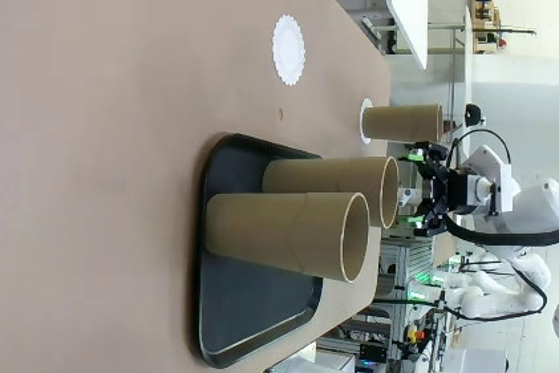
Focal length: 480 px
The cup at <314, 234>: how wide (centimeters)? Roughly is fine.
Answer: 7 cm
